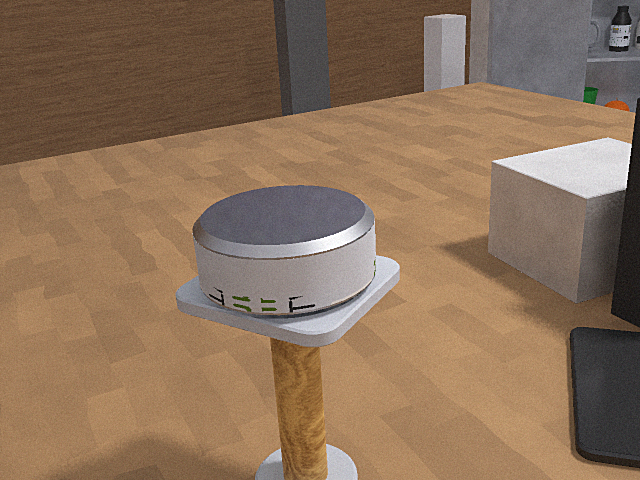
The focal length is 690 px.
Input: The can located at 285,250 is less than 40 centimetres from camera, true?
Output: Yes.
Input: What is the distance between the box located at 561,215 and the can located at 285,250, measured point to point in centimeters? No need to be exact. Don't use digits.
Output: Thirty-four centimetres.
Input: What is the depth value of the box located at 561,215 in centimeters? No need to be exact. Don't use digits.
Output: Fifty-five centimetres.
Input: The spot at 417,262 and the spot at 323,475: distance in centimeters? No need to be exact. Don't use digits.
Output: Thirty centimetres.
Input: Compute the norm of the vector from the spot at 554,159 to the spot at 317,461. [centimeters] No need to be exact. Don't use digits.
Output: Thirty-seven centimetres.
